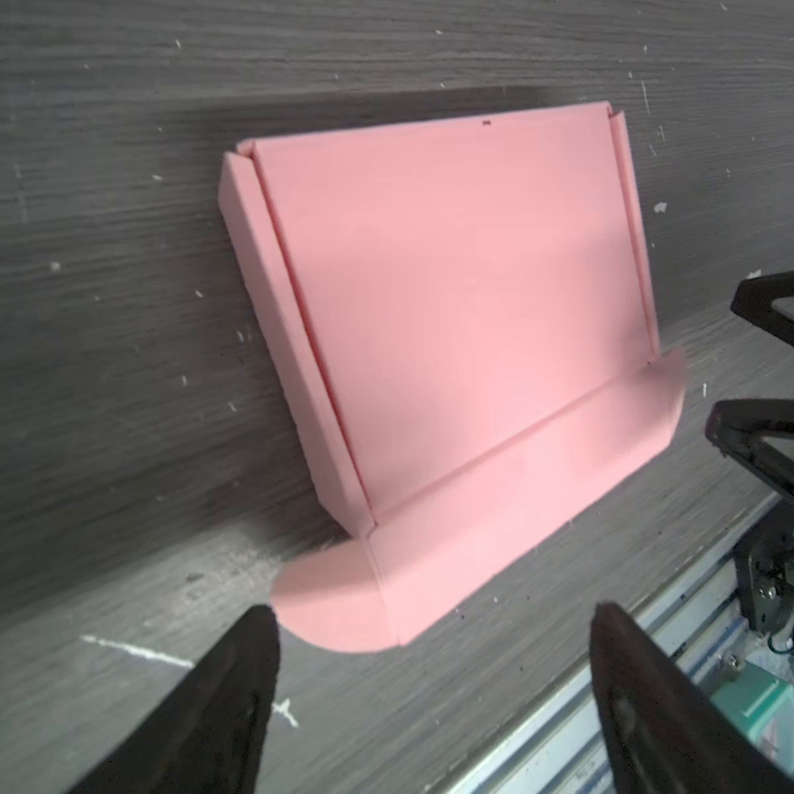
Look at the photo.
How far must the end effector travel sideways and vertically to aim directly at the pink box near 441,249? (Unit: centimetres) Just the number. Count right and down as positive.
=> 0.5, -6.1
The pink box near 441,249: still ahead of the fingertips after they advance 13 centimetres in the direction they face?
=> Nope.
